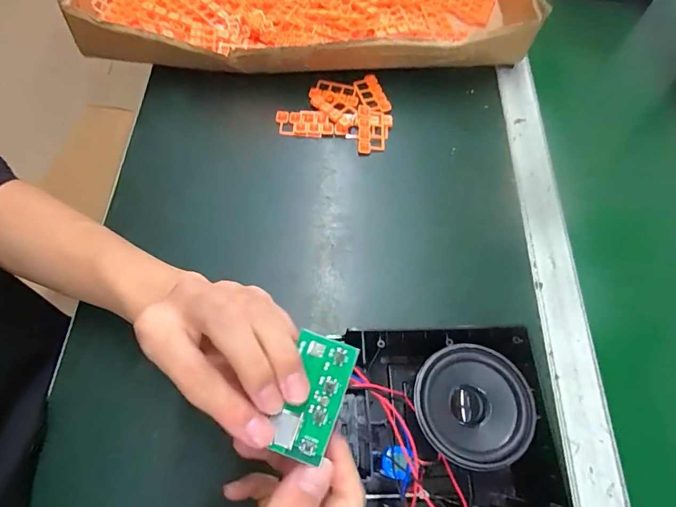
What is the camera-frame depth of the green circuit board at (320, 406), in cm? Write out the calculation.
Edges: (331, 338), (291, 459)
Real size across the view ≈ 5.9 cm
Apparent size = √((331 − 291)² + (459 − 338)²) = 127 px
Focal length ≈ 420 px
Depth = focal length × real size / apparent size = 420 × 5.9 / 127 = 19.5 cm
